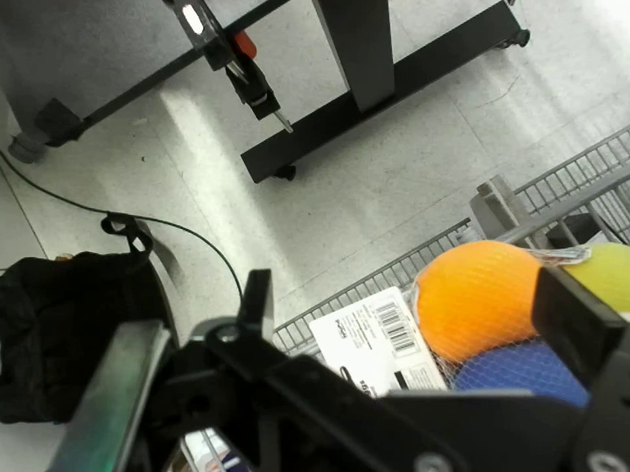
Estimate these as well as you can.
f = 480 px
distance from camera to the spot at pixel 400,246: 41 inches
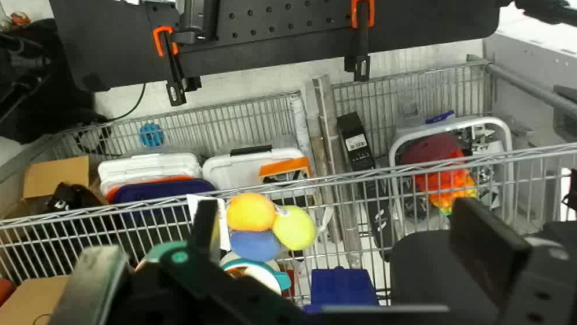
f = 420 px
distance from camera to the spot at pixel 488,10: 22 inches
